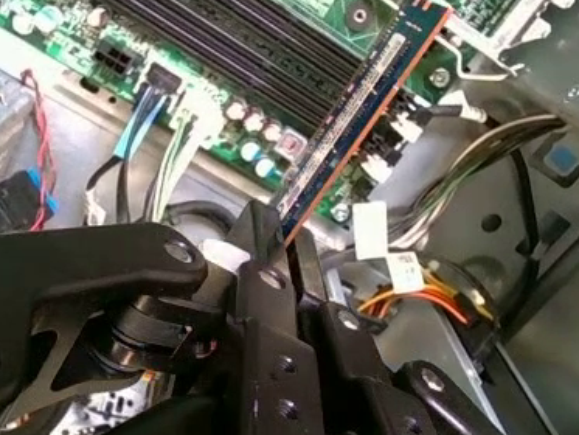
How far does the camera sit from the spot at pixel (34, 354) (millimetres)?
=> 86 millimetres
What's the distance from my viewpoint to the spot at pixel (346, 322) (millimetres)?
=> 126 millimetres
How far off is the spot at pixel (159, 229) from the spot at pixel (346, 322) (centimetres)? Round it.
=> 4 centimetres
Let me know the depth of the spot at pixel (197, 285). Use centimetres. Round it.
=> 11 centimetres
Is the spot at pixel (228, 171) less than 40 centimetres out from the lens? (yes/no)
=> yes
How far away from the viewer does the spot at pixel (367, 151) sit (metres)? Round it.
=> 0.27 metres
